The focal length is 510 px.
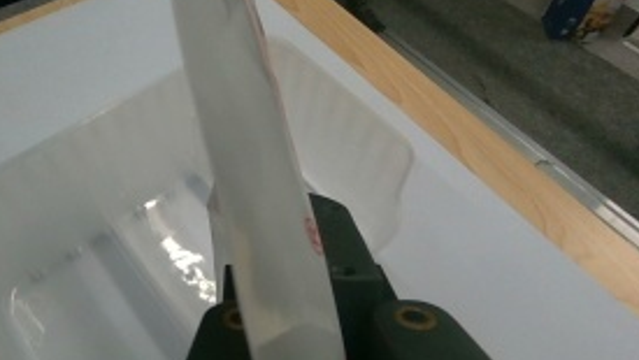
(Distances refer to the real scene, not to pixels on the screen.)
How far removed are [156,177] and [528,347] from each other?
258mm

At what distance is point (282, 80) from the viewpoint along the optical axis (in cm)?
32.9

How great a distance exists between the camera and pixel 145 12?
451 millimetres

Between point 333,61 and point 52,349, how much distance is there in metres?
0.312

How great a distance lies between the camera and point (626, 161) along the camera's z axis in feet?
4.362

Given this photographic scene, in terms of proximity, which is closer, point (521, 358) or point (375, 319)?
point (375, 319)

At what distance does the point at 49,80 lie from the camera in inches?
15.44

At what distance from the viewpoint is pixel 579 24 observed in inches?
58.79

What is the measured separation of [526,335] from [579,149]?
113.7 centimetres

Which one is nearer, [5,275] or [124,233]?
[5,275]

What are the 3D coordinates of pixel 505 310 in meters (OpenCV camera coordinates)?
(0.116, 0.083, 0.333)

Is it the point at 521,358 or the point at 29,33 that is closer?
the point at 521,358

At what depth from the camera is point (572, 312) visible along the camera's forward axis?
1.113 feet

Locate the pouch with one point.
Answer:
[249, 161]

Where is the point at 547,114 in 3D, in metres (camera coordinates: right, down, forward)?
(0.571, -0.163, 1.380)

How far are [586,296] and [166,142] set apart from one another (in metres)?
0.289

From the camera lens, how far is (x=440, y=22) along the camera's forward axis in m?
1.530

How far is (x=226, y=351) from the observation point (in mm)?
65
